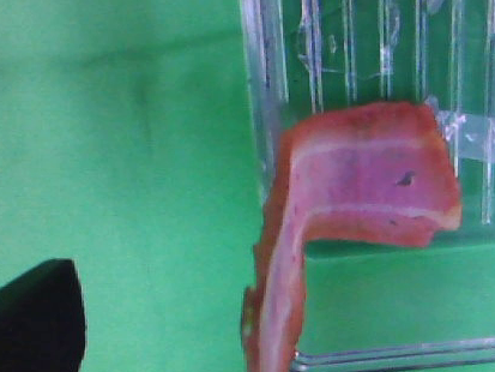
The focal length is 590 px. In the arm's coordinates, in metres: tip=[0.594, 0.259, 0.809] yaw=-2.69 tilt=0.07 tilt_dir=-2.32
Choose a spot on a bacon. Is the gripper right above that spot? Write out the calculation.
Bacon: pixel (364, 174)
Spot straight below the gripper: (300, 180)
Offset right in the image ≈ 0.020 m
Offset up in the image ≈ -0.002 m
Image right, in the arm's axes = (cos(yaw), sin(yaw)) = (cos(-2.69), sin(-2.69)) = (-0.900, -0.436)
Image up, in the arm's axes = (-sin(yaw), cos(yaw)) = (0.436, -0.900)
Move = offset right · image right + offset up · image up = 0.020 · (-0.900, -0.436) + (-0.002) · (0.436, -0.900) = (-0.019, -0.007) m
Target = tip + move = (0.594, 0.259) + (-0.019, -0.007) = (0.575, 0.252) m
Distance to move = √((-0.019)² + (-0.007)²) = 0.02025 m
Lined up (within 0.02 m)? 0.02025 ≥ 0.02, so no
